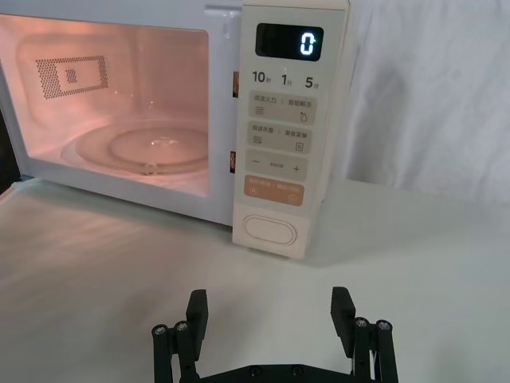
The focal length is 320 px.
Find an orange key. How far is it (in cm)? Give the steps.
Position in the image: (274, 192)
Edges: (245, 184), (303, 196)
Apparent span = √((303 − 245)² + (196 − 184)²) = 59 px
True span ≈ 5.7 cm
Depth = focal length × true span / apparent span = 320 × 5.7 / 59 = 30.9 cm
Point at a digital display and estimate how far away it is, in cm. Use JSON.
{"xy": [289, 41], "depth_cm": 24.0}
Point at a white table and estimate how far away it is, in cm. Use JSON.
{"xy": [119, 262], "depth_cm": 32.5}
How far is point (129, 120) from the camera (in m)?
0.590
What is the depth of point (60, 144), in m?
0.471
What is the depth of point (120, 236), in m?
0.363
